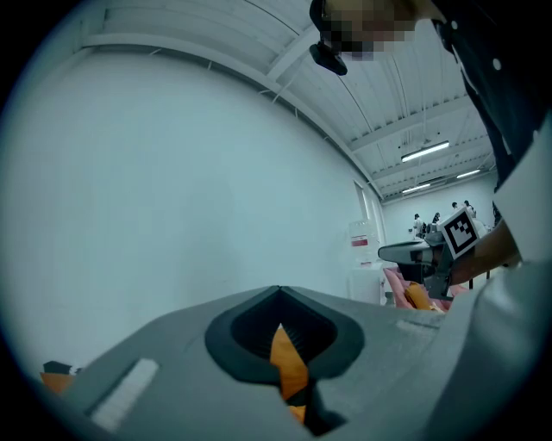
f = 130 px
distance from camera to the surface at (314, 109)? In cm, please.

132.1 cm

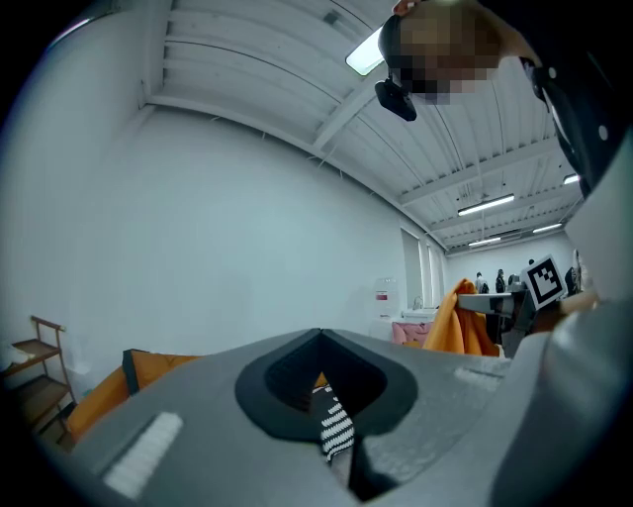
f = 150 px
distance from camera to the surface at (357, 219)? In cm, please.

185.9 cm

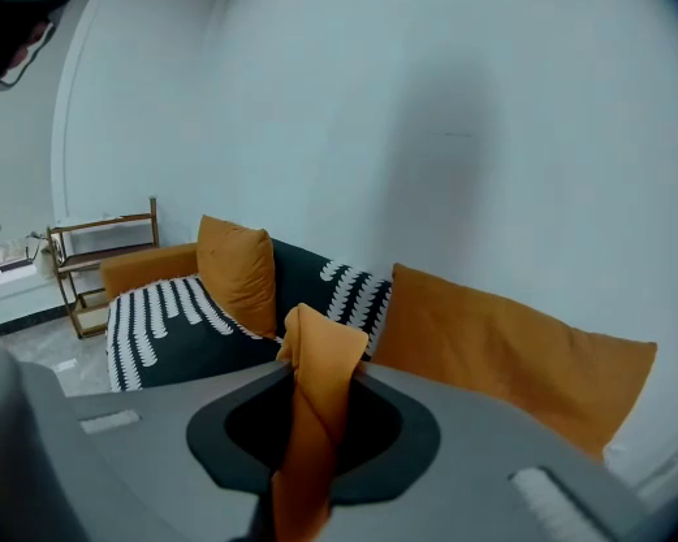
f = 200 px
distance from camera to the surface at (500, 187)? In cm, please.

31.5 cm

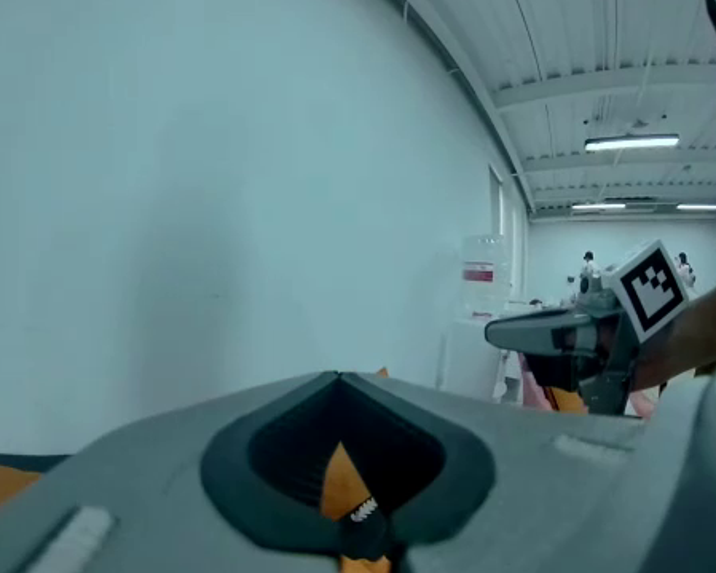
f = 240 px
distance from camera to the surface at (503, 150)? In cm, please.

263.6 cm

